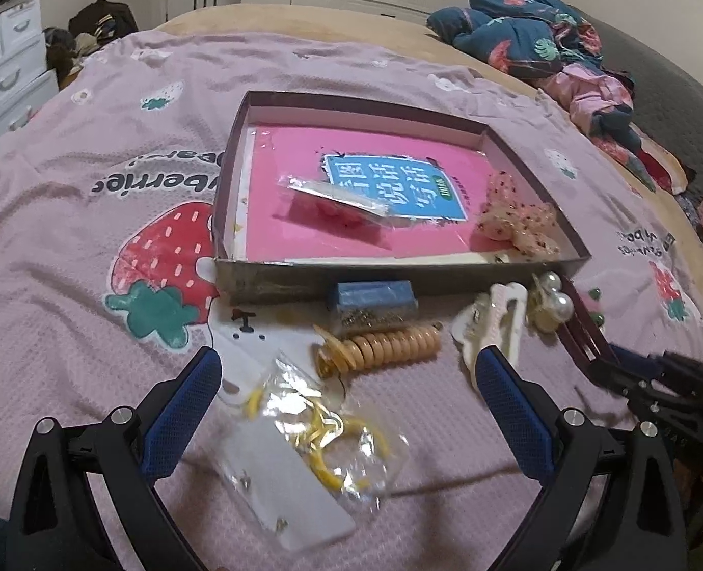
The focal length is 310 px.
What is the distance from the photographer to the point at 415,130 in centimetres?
33.8

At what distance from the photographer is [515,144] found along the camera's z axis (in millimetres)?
386

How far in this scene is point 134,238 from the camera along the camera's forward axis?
0.602ft

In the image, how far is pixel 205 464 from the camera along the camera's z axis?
0.121 metres

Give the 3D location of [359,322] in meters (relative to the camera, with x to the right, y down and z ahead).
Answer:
(0.004, 0.019, 0.164)

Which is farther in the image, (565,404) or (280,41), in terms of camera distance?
(280,41)

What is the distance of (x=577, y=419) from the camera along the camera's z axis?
6.4 cm

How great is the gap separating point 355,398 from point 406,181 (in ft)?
0.656

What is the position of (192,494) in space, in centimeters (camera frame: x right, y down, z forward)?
(-7.4, 10.2, 11.1)

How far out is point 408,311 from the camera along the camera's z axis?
0.552 ft

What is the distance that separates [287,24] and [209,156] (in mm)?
822

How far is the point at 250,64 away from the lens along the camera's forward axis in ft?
1.231

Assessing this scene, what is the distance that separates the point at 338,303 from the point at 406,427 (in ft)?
0.252

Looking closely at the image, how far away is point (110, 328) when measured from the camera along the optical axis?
0.459 ft

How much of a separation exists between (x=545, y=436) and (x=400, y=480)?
95mm

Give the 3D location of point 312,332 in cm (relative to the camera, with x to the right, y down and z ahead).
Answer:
(-2.2, 2.7, 17.6)

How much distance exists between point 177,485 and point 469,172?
37.7 centimetres

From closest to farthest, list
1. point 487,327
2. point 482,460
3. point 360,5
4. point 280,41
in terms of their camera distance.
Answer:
point 482,460, point 487,327, point 280,41, point 360,5

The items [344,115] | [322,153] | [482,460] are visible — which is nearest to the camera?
[482,460]

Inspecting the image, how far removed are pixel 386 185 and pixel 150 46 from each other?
0.613 metres

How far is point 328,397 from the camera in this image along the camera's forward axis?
0.157 m

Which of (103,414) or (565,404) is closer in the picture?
(103,414)
